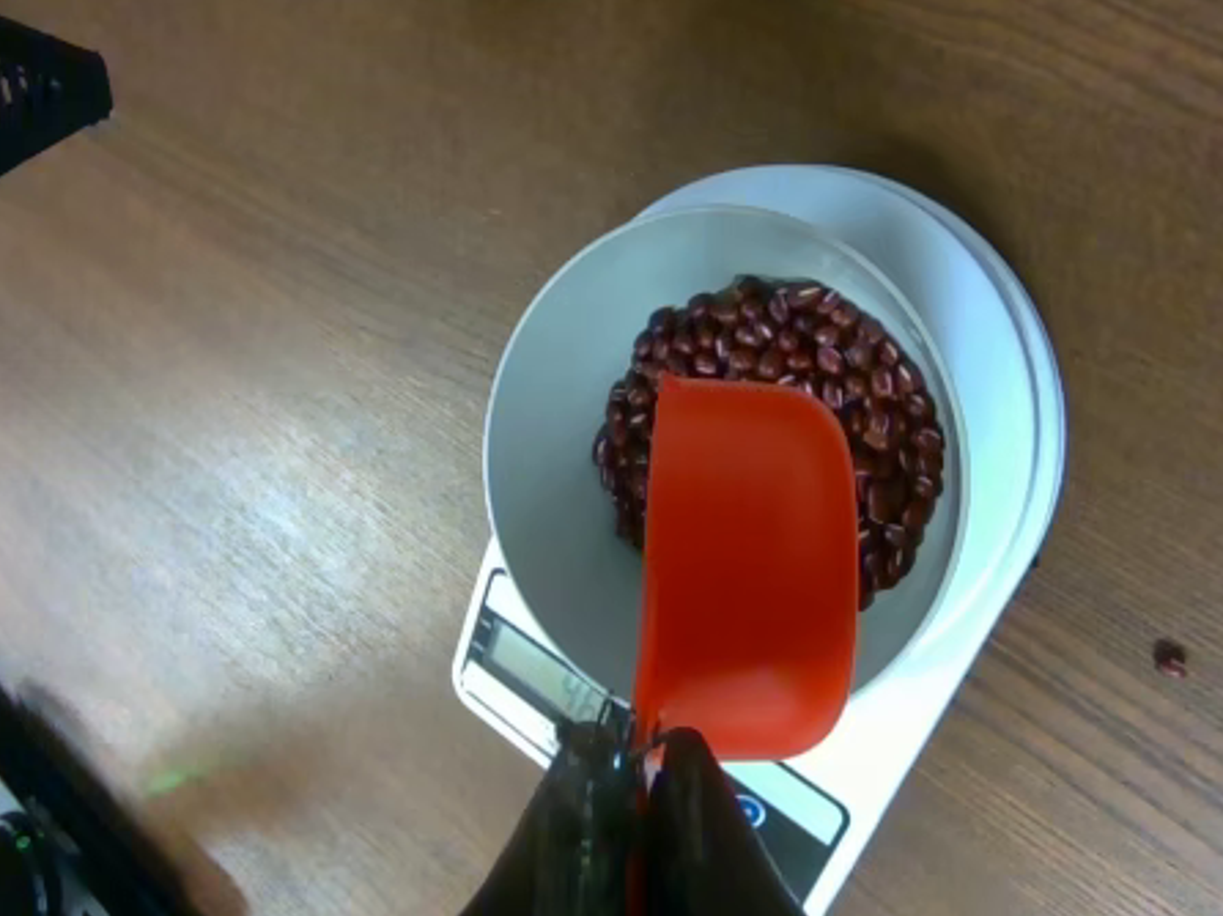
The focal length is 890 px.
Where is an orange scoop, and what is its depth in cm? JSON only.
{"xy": [752, 516], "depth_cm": 10.8}
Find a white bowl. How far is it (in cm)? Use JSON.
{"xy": [673, 256], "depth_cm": 22.1}
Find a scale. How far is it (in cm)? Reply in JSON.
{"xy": [813, 799], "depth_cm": 26.1}
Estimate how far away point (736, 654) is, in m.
0.103
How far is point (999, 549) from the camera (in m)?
0.219
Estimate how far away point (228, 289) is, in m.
0.401
